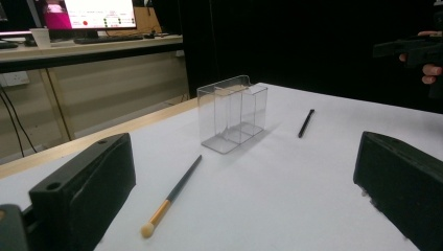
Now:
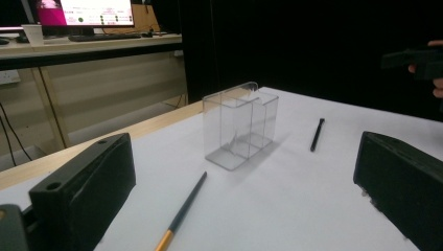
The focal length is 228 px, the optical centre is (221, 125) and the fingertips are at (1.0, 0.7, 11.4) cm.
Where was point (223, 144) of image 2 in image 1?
[217, 133]
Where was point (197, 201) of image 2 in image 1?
[193, 178]
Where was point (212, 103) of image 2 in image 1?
[206, 93]
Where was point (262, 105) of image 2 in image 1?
[252, 94]
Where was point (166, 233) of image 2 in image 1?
[164, 202]
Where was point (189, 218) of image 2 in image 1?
[185, 191]
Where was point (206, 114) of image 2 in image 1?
[200, 103]
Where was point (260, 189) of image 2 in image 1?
[250, 169]
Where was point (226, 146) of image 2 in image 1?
[220, 134]
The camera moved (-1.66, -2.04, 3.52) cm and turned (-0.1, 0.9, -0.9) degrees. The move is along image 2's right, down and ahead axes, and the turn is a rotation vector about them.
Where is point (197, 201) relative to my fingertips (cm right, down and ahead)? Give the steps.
Match in image 1: (193, 178)
Lens distortion: small
Without the rotation = (193, 178) rotated by (0.1, -0.9, 0.9) degrees = (189, 177)
Disparity in y = 177 - 201 = -24 px
Pixels from centre = 177 - 125 = 52 px
Depth = (focal length * move down - pixels from centre * move ahead) / disparity = (228 * (-2.04) - 52 * 3.52) / (-24) = (-465.12 - 183.04) / (-24) = -648.16 / (-24) = 27.0 cm
Right of the camera = (x - centre x) * depth / focal length = (197 - 221) * 27.0 / 228 = -2.8 cm
Down from the camera = (y - centre y) * depth / focal length = (201 - 125) * 27.0 / 228 = 9.0 cm
From the fingertips = (right, down, depth) - fingertips = (-2.8, 9.0, 27.0) - (1.0, 0.7, 11.4) = (-3.8, 8.3, 15.6) cm
Is that point where the fingertips would close? no
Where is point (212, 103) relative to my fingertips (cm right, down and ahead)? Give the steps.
Match in image 1: (206, 93)
Lens distortion: small
Without the rotation = (206, 93) rotated by (0.1, -0.9, 0.9) degrees = (203, 92)
Disparity in y = 92 - 103 = -11 px
Pixels from centre = 92 - 125 = -33 px
Depth = (focal length * move down - pixels from centre * move ahead) / disparity = (228 * (-2.04) - (-33) * 3.52) / (-11) = (-465.12 - (-116.16)) / (-11) = -348.96 / (-11) = 31.7 cm
Right of the camera = (x - centre x) * depth / focal length = (212 - 221) * 31.7 / 228 = -1.3 cm
Down from the camera = (y - centre y) * depth / focal length = (103 - 125) * 31.7 / 228 = -3.1 cm
From the fingertips = (right, down, depth) - fingertips = (-1.3, -3.1, 31.7) - (1.0, 0.7, 11.4) = (-2.3, -3.8, 20.3) cm
Is that point where the fingertips would close? no
